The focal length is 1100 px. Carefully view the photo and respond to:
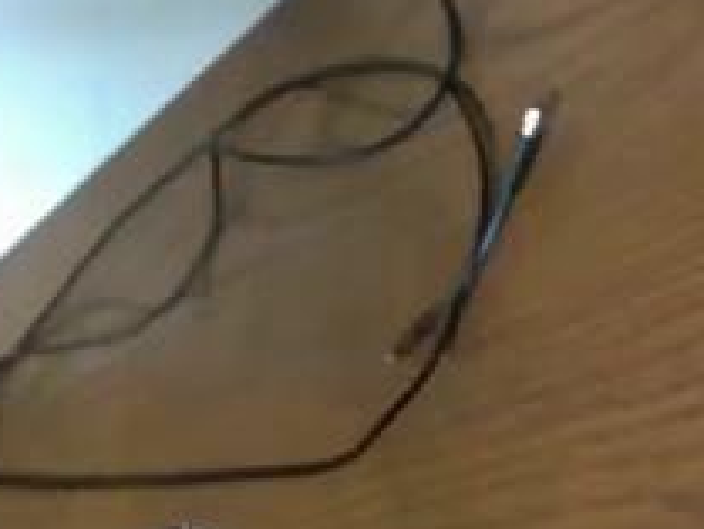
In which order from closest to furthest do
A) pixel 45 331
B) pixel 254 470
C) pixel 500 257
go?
pixel 500 257 < pixel 254 470 < pixel 45 331

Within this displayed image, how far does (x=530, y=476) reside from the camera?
456mm

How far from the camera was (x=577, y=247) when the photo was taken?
1.483 ft

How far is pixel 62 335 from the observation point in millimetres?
798

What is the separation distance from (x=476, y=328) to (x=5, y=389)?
0.47 m

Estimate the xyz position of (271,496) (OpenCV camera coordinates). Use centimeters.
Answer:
(-3.8, 12.1, 59.2)

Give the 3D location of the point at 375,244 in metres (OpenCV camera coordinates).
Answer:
(0.014, -0.010, 0.554)

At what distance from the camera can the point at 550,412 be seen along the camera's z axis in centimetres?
45.1

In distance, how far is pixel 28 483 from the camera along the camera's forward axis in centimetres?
80.7

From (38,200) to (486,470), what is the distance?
46.8 cm

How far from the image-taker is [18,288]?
33.83 inches

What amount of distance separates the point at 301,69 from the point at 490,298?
20.3 cm

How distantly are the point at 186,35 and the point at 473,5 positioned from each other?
21.3 centimetres

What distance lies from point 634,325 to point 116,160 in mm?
448

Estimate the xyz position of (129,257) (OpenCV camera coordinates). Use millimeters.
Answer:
(-135, -5, 740)

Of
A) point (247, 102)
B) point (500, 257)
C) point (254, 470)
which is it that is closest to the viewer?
point (500, 257)

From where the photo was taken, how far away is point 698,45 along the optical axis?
0.42m

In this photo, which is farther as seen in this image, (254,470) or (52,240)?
(52,240)

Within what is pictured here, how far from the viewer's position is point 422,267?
1.721ft

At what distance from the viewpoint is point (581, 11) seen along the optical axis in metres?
0.47

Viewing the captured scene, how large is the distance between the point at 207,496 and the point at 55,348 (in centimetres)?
21.5

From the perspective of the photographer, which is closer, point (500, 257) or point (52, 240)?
point (500, 257)

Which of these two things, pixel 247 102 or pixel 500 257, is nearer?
pixel 500 257
